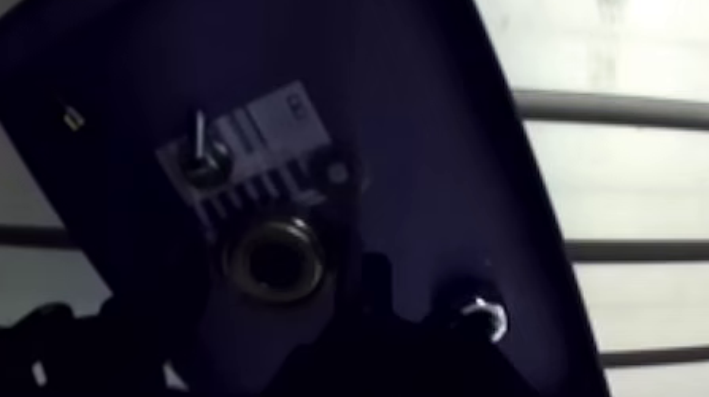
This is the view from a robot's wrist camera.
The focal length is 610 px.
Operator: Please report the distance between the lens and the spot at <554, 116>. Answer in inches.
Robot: 6.9 inches
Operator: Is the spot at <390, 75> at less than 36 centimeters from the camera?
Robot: yep
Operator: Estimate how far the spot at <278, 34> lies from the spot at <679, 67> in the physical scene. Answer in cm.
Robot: 11.8 centimeters
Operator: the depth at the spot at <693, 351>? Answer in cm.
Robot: 21.4 centimeters
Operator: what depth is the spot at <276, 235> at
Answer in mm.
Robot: 175 millimeters
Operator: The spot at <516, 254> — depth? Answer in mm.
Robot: 186 millimeters
